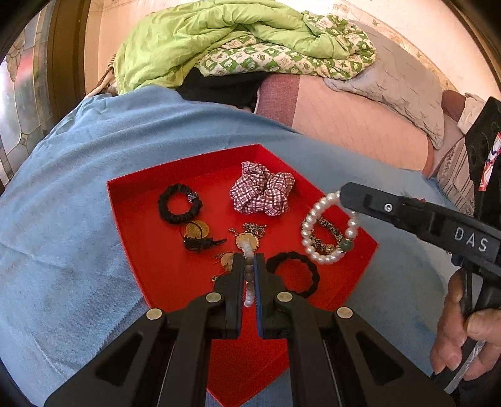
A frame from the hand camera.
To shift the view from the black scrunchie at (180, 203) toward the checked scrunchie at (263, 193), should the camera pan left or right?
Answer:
right
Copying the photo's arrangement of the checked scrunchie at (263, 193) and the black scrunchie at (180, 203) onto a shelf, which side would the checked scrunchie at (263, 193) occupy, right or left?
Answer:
right
